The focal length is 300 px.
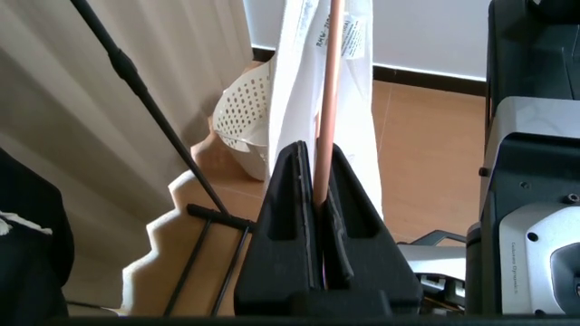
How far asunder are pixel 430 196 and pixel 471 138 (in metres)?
0.347

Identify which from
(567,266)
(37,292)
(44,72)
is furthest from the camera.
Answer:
(44,72)

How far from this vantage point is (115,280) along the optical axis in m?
1.045

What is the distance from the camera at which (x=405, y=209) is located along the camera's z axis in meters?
1.146

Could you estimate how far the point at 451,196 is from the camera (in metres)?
1.142

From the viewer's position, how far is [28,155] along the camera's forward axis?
26.30 inches

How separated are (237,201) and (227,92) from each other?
0.454 metres

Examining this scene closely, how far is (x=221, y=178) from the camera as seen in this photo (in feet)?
4.339

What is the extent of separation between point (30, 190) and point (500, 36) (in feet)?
2.298

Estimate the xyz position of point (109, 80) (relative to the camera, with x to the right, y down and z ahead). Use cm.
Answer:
(-49.1, -23.1, 80.5)

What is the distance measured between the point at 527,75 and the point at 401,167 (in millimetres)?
959

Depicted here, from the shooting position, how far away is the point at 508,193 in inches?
11.32

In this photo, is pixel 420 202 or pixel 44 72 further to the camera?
pixel 420 202

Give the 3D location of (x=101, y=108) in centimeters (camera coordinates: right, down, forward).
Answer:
(-51.5, -15.3, 80.7)

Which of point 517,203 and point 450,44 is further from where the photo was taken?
point 450,44

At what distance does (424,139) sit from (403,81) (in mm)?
340

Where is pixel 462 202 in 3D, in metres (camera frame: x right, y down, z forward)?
(0.680, 0.151, 1.121)

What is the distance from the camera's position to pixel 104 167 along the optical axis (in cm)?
86.9

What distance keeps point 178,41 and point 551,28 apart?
101.0cm

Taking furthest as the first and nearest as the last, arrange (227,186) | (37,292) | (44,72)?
(227,186) → (44,72) → (37,292)

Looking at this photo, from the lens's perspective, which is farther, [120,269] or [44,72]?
[120,269]

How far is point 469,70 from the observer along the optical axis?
4.234 feet

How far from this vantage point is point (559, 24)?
33.9cm
